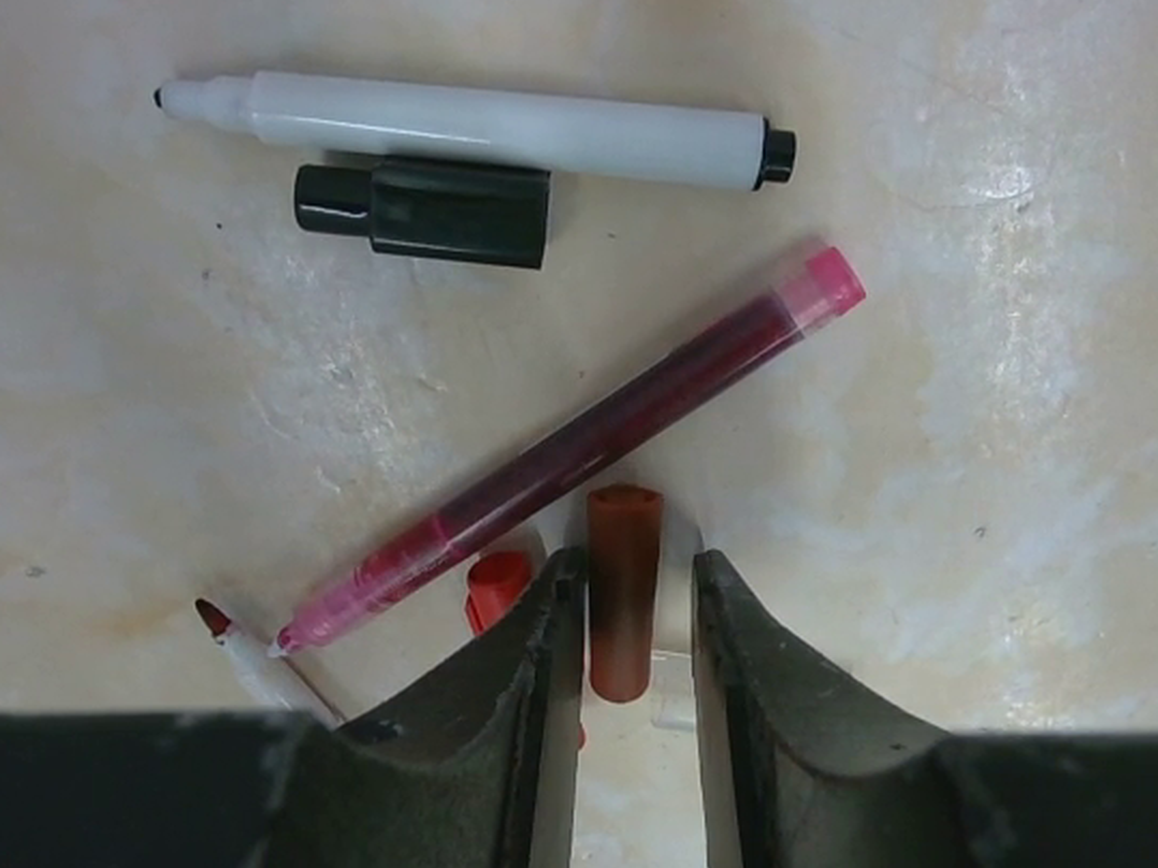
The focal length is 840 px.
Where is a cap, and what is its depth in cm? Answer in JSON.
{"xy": [417, 207], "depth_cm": 10.9}
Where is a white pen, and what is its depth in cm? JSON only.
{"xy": [340, 114], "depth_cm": 10.7}
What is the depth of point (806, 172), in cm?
12.0
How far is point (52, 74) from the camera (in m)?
0.109
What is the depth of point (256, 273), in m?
0.123
